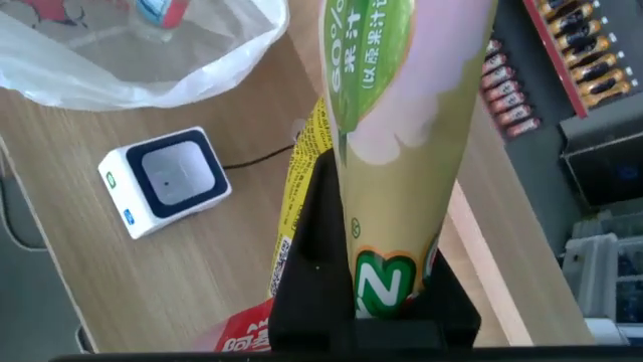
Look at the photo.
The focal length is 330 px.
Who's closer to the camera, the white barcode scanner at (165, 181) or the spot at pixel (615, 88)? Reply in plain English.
The white barcode scanner at (165, 181), by the look of it.
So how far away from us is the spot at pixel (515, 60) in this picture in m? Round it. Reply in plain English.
1.70 m, roughly.
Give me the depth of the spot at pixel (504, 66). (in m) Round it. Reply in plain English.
I'd say 1.66 m.
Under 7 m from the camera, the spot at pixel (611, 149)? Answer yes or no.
yes
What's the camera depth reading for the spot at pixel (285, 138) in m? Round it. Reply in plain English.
About 0.55 m.
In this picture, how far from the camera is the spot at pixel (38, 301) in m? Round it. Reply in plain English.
It's 0.80 m away.
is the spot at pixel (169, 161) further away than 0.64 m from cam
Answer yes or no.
no
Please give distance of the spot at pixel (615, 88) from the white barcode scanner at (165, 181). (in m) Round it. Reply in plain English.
Around 1.89 m.
